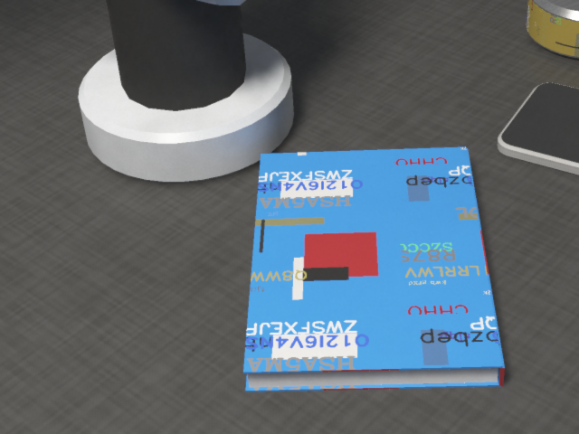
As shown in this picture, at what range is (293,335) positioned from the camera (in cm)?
53.5

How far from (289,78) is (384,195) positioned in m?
0.111

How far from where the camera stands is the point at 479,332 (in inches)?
20.84

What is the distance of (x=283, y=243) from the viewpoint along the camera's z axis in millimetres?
589

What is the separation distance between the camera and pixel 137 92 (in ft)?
2.158

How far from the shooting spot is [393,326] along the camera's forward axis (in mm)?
536

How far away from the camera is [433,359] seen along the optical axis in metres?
0.517

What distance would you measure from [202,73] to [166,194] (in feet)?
0.237

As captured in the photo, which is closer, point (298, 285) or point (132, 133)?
point (298, 285)

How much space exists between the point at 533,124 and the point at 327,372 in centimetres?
23.3

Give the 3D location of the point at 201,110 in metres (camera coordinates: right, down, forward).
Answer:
(-0.051, -0.061, 0.653)

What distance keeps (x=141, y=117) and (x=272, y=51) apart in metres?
0.101

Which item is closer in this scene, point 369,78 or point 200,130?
point 200,130

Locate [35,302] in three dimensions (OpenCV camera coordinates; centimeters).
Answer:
(-13.1, 4.4, 58.4)

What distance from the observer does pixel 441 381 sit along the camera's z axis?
0.521 meters

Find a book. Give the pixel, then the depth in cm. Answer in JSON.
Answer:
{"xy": [369, 274], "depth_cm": 56.6}

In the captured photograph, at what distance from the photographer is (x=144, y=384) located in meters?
0.534

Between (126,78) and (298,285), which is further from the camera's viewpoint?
(126,78)
